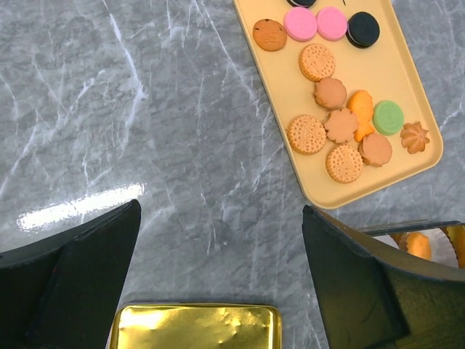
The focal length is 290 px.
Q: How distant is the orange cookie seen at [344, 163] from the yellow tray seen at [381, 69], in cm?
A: The estimated distance from the orange cookie seen at [344, 163] to the yellow tray seen at [381, 69] is 15.2 cm.
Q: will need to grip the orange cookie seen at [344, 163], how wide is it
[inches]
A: The physical width of the orange cookie seen at [344, 163] comes out to 1.9 in.
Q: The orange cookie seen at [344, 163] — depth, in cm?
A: The camera sees the orange cookie seen at [344, 163] at a depth of 34.5 cm.
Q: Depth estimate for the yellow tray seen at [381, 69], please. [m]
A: Looking through the camera, the yellow tray seen at [381, 69] is about 0.386 m away.
